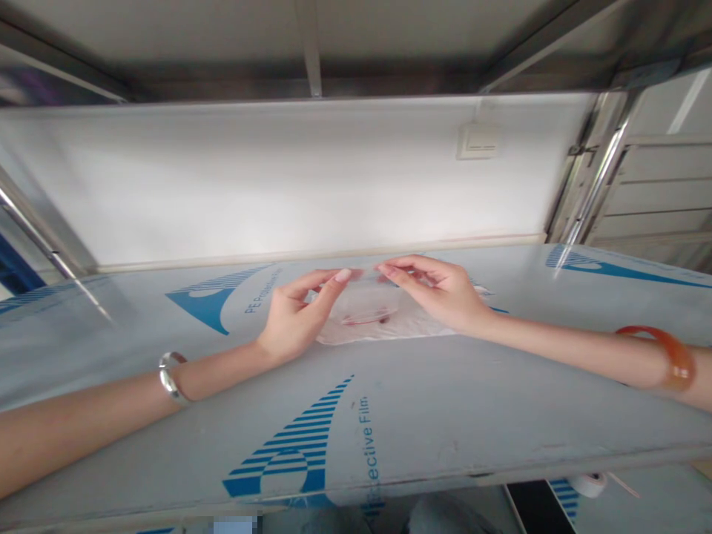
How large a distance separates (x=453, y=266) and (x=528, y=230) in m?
0.613

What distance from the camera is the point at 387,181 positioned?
582 millimetres

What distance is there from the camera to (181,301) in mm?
381

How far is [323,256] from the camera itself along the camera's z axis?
0.624m

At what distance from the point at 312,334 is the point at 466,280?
15.3 centimetres

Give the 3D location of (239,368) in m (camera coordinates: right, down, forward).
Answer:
(-0.096, 0.111, 0.195)

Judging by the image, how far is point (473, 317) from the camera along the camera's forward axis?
0.207 m

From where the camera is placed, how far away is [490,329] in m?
0.204

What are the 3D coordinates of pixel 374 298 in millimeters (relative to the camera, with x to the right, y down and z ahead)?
(27, 62, 347)

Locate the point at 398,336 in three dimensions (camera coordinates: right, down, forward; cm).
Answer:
(4.6, 10.1, 25.8)

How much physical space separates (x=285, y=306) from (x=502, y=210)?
2.216 ft

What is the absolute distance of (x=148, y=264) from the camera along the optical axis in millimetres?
566

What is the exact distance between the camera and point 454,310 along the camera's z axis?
0.212 m

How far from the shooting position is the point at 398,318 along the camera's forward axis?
0.964 feet

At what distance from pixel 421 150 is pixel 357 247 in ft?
1.111

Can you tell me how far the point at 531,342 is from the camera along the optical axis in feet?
0.653

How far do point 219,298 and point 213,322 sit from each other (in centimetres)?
8.0

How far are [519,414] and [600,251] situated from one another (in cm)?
59.5
